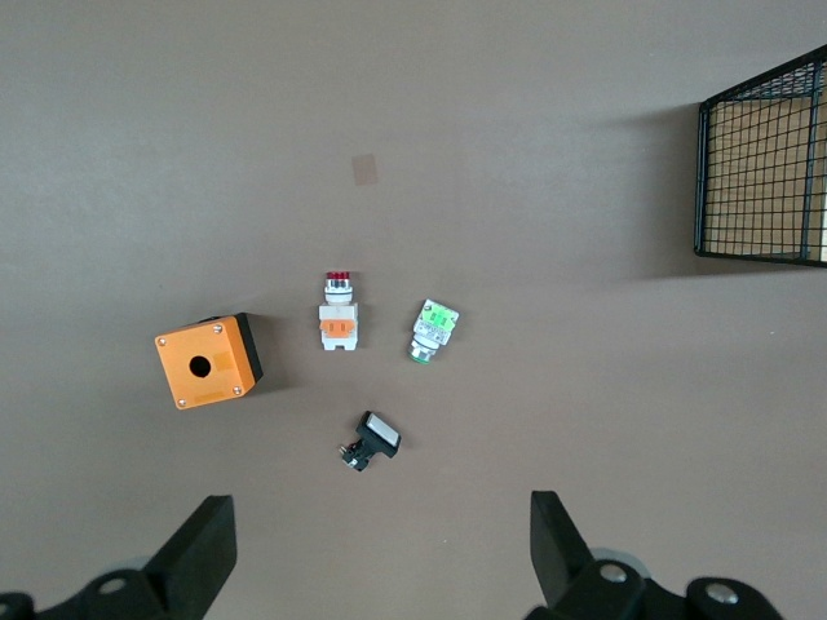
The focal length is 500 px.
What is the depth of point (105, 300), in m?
0.542
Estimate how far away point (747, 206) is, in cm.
48.5
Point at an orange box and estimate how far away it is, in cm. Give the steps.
Pixel: (211, 362)
Opposite edges: (199, 322), (221, 399)
Span in the image = √((221 - 199)² + (399 - 322)²) = 80 px
Real span ≈ 7.9 cm
Distance = focal length · real span / span in the image = 500 · 7.9 / 80 = 49.4 cm
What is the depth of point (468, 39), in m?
0.498
